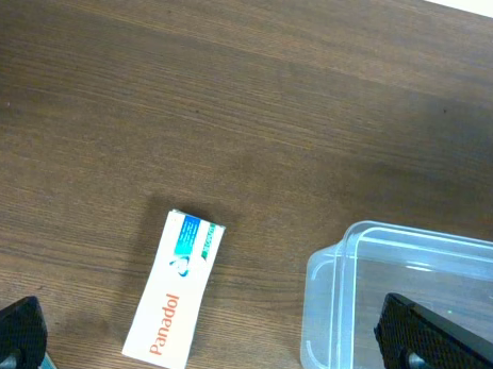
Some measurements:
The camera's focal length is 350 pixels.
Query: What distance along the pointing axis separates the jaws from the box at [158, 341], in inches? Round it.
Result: Roughly 5 inches.
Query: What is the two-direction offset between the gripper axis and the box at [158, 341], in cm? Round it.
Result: Shift 4 centimeters left and 15 centimeters down.
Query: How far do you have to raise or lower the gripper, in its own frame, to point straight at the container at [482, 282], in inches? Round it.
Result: You'd move 7 inches down.
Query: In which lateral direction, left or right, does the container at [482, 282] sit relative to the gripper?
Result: Should be right.
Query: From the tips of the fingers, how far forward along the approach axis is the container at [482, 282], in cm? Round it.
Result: About 21 centimeters, forward only.
